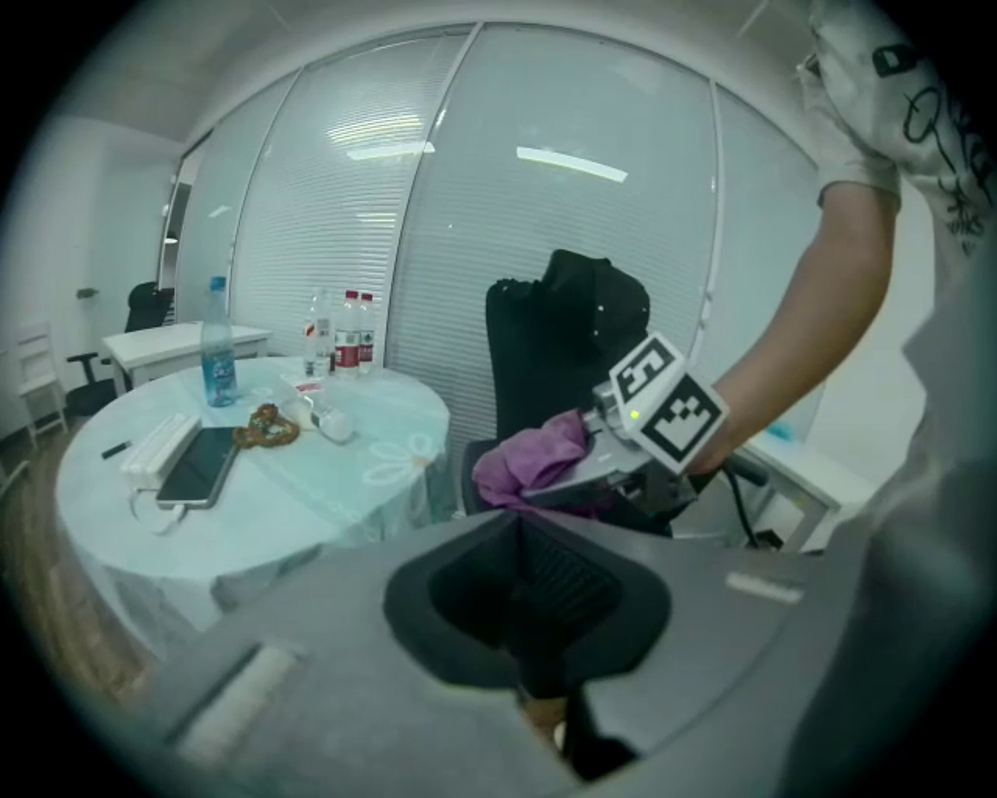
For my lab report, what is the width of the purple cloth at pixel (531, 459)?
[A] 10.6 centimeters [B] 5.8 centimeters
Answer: B
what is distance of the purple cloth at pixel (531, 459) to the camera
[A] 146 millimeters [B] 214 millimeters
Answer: B
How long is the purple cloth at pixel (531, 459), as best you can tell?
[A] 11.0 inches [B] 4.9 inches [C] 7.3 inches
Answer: B
